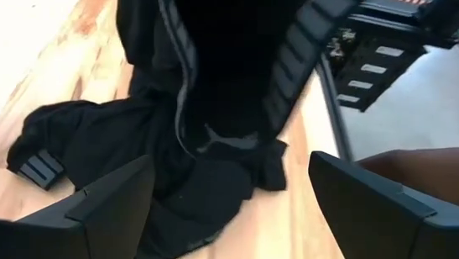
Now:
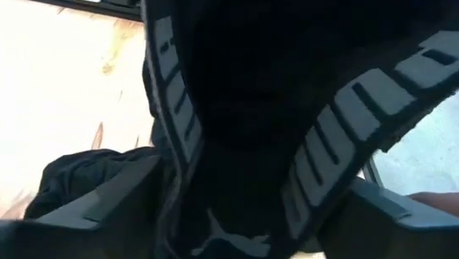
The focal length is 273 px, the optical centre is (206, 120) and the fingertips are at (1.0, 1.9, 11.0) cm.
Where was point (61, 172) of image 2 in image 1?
[40, 119]
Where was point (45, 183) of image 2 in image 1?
[26, 129]
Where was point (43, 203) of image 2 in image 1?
[24, 145]
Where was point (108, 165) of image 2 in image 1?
[85, 112]
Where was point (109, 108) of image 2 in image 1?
[87, 64]
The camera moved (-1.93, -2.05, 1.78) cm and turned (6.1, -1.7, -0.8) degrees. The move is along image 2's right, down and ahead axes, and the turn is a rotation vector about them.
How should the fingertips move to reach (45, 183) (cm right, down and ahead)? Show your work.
Same point in image 1: (26, 129)
Lens distortion: small
Corrected for the turn = (26, 129) rotated by (-6.1, 1.7, 0.8) degrees = (36, 155)
Disparity in y = 155 − 183 = -28 px
Pixels from centre = 155 − 120 = 35 px
Depth = (focal length × move down − pixels from centre × move ahead) ÷ disparity = (273 × (-2.05) − 35 × 1.78) ÷ (-28) = (-559.65 − 62.3) ÷ (-28) = -621.95 ÷ (-28) = 22.2 cm
Right of the camera = (x − centre x) × depth ÷ focal length = (45 − 206) × 22.2 ÷ 273 = -13.1 cm
Down from the camera = (y − centre y) × depth ÷ focal length = (183 − 120) × 22.2 ÷ 273 = 5.1 cm
From the fingertips = (right, down, depth) − fingertips = (-13.1, 5.1, 22.2) − (1.0, 1.9, 11.0) = (-14.1, 3.2, 11.2) cm
If I closed now, would that point be between the fingertips? no
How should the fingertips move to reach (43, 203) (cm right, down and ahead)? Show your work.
Same point in image 1: (24, 145)
Lens distortion: small
Corrected for the turn = (24, 145) rotated by (-6.1, 1.7, 0.8) degrees = (32, 171)
Disparity in y = 171 − 203 = -32 px
Pixels from centre = 171 − 120 = 51 px
Depth = (focal length × move down − pixels from centre × move ahead) ÷ disparity = (273 × (-2.05) − 51 × 1.78) ÷ (-32) = (-559.65 − 90.78) ÷ (-32) = -650.43 ÷ (-32) = 20.3 cm
Right of the camera ≈ -12.3 cm
Down from the camera ≈ 6.2 cm
From the fingertips = (right, down, depth) − fingertips = (-12.3, 6.2, 20.3) − (1.0, 1.9, 11.0) = (-13.3, 4.3, 9.3) cm
If I closed now, would that point be between the fingertips? no
